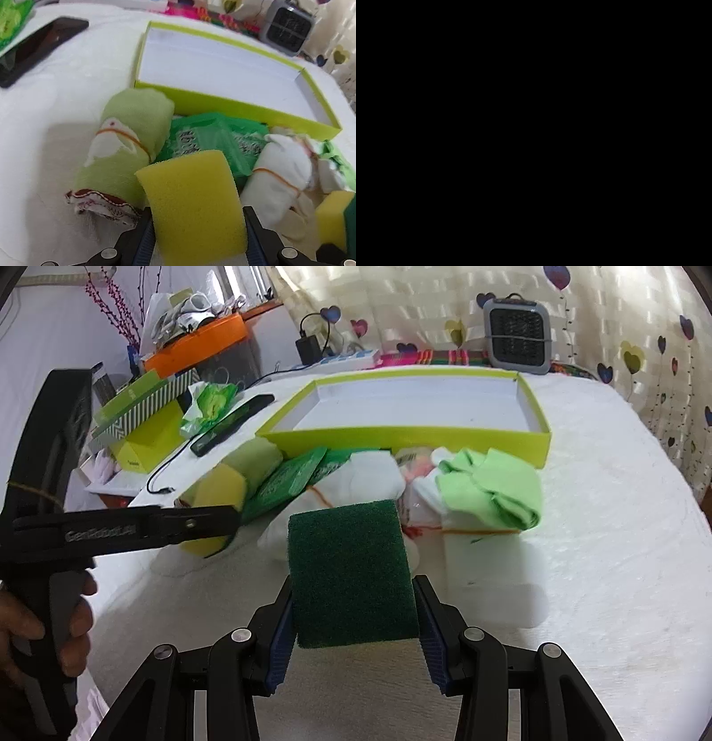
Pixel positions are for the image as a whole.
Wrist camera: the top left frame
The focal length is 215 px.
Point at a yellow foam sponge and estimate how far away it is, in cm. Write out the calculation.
Location: (194, 202)
Edge pixels: (178, 157), (210, 263)
Apparent size = sqrt((210 - 178)^2 + (263 - 157)^2) = 111 px
Physical size ≈ 5.8 cm
Depth = focal length * physical size / apparent size = 215 * 5.8 / 111 = 11.2 cm
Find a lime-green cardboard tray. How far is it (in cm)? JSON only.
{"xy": [267, 110], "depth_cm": 21.1}
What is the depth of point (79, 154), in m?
0.158
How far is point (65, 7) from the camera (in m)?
0.282
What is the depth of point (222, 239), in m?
0.101
